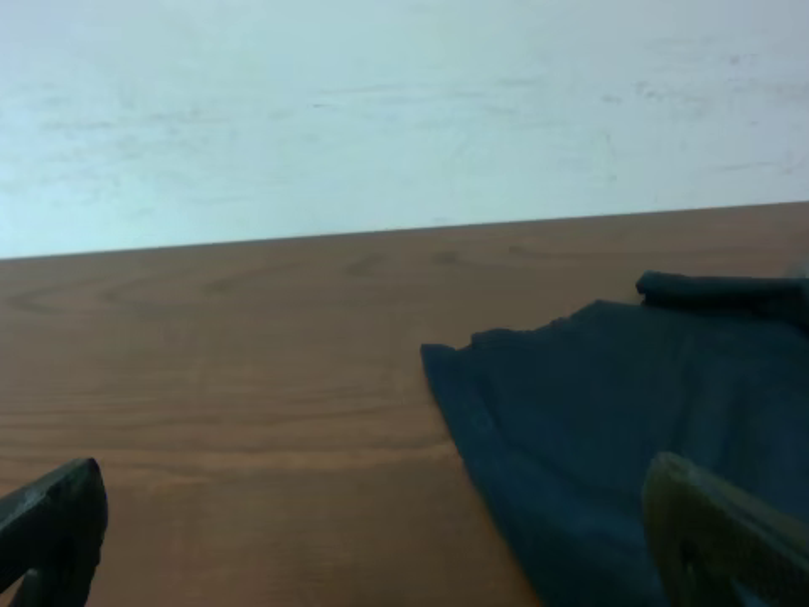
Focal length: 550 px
Question: Is the navy cloth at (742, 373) further left than the gripper is? True or false?
Answer: false

Question: distance camera the navy cloth
(Unit: cm) Round it. Answer in a sentence.
Answer: Along the camera's viewing axis, the navy cloth is 33 centimeters out.

